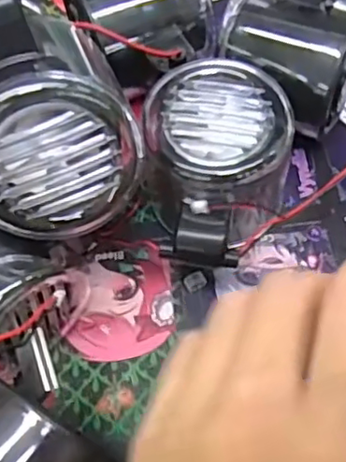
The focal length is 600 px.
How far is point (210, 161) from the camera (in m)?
0.21
